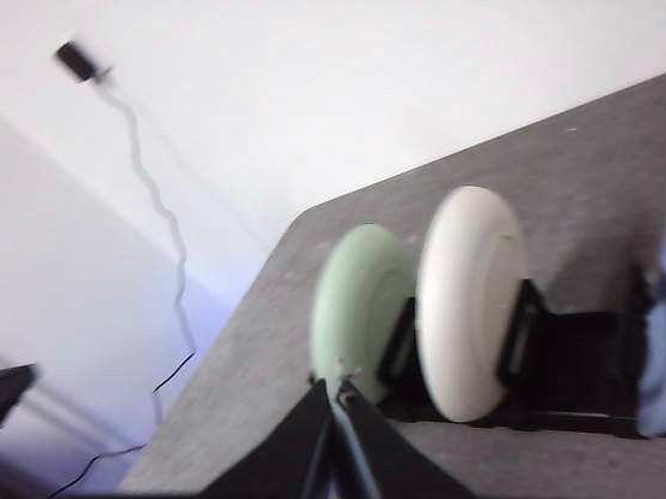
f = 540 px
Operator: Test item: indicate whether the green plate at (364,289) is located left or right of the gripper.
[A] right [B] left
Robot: A
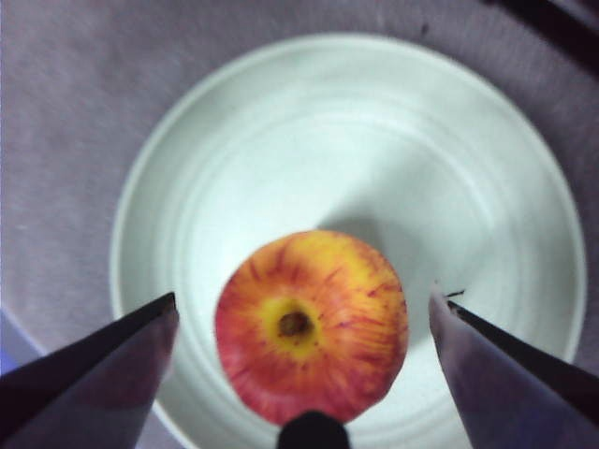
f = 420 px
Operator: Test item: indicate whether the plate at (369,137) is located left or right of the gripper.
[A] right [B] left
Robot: A
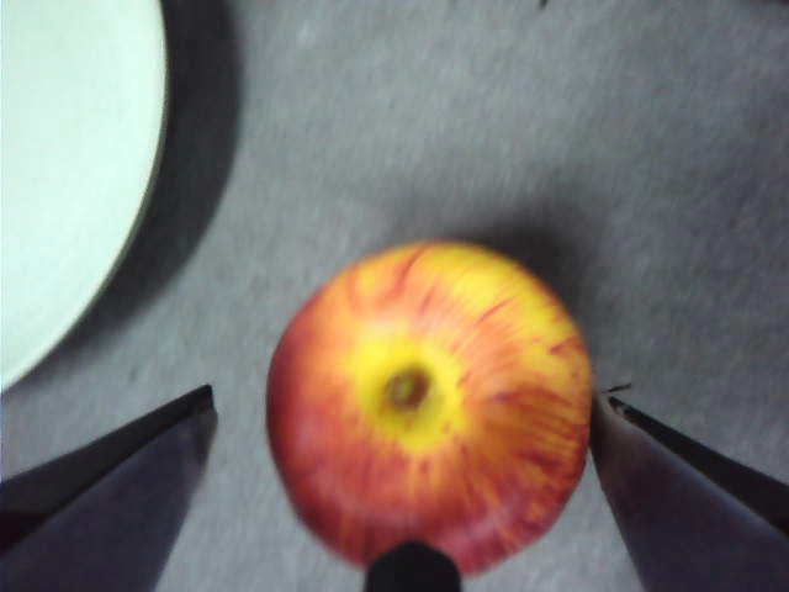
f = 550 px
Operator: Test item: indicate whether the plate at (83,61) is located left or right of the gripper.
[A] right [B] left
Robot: B
